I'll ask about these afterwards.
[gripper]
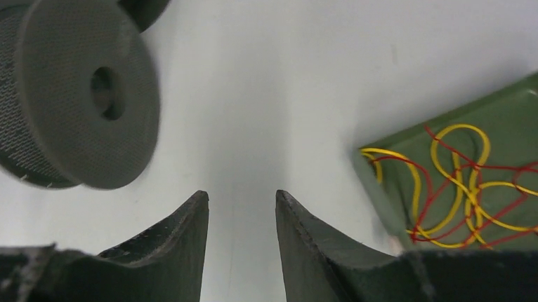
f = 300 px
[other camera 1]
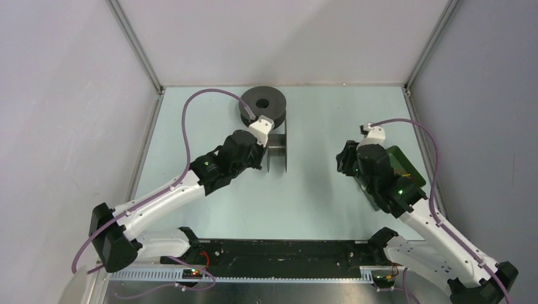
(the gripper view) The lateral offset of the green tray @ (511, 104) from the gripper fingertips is 27.1cm right.
